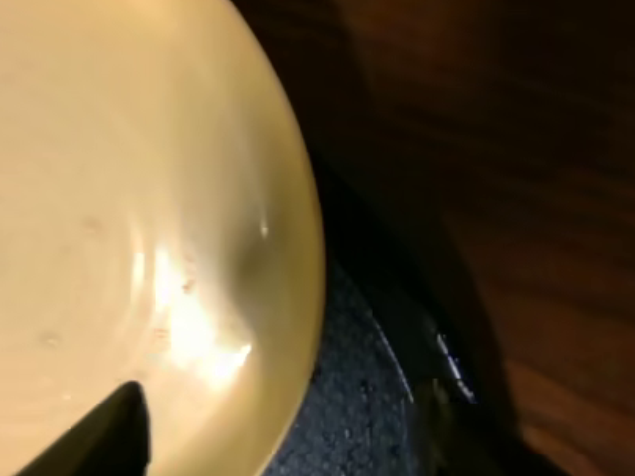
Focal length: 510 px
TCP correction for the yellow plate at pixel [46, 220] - 6.3 cm left / 1.4 cm up
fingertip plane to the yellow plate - 6.0 cm
